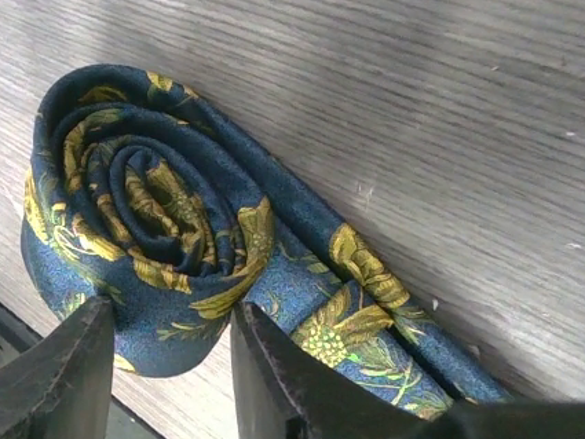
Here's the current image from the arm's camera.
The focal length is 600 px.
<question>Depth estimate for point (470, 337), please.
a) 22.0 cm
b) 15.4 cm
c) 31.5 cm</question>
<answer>b</answer>
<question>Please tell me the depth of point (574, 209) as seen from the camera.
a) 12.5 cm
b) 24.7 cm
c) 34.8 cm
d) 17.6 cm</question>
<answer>a</answer>
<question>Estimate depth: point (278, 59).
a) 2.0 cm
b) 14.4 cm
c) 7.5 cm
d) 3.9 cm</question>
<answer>b</answer>
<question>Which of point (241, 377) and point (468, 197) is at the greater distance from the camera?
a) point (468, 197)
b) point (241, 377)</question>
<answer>a</answer>
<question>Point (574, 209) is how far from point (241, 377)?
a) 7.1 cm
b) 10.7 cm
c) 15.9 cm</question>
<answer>a</answer>
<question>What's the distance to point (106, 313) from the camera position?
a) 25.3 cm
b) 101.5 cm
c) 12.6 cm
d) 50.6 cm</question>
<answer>c</answer>
